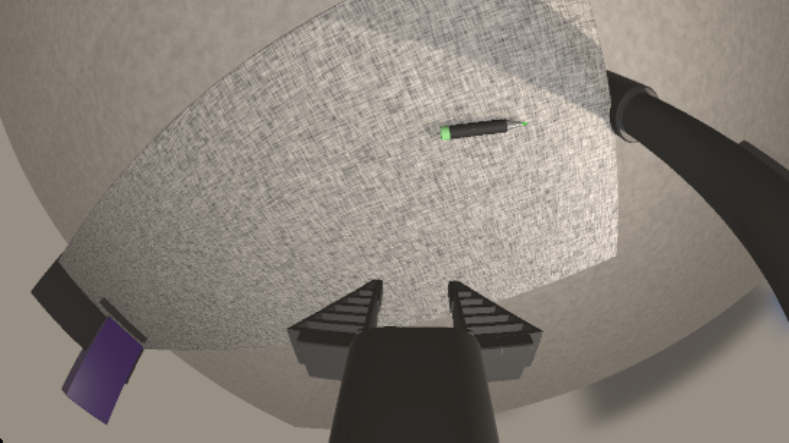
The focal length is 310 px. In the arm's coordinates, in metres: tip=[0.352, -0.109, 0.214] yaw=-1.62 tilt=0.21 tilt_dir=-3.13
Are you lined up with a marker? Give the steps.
Marker: at (479, 129)
Going straight down, the gripper lands at: (414, 117)
Gap right in the image: about 0.079 m
Gap up in the image: about -0.009 m
Image right, in the arm's axes = (cos(yaw), sin(yaw)) = (cos(-1.62), sin(-1.62)) = (-0.049, -0.999)
Image up, in the arm's axes = (-sin(yaw), cos(yaw)) = (0.999, -0.049)
Move = gap right * image right + gap up * image up = 0.079 * (-0.049, -0.999) + (-0.009) * (0.999, -0.049) = (-0.013, -0.078) m
New position = tip + move = (0.352, -0.109) + (-0.013, -0.078) = (0.339, -0.187) m
Length of the move = sqrt((-0.013)^2 + (-0.078)^2) = 0.079 m
Lined up (within 0.02 m)? 0.079 >= 0.02, so no
